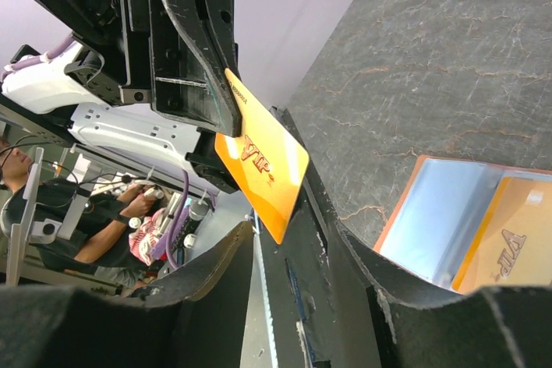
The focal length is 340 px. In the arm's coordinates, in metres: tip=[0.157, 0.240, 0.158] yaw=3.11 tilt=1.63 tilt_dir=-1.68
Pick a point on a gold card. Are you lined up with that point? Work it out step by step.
Gold card: pixel (536, 210)
Spot straight below the gripper: (482, 314)
Gap right in the picture ≈ 0.060 m
Gap up in the picture ≈ 0.041 m
Picture right, in the arm's axes = (cos(yaw), sin(yaw)) = (cos(3.11), sin(3.11)) = (-1.000, 0.032)
Picture up, in the arm's axes = (-sin(yaw), cos(yaw)) = (-0.032, -1.000)
Move = gap right · picture right + gap up · picture up = 0.060 · (-1.000, 0.032) + 0.041 · (-0.032, -1.000) = (-0.061, -0.039) m
Goal = tip + move = (0.157, 0.240) + (-0.061, -0.039) = (0.096, 0.201) m
Length of the move = √((-0.061)² + (-0.039)²) = 0.072 m
Lined up (within 0.02 m)? 0.072 ≥ 0.02, so no
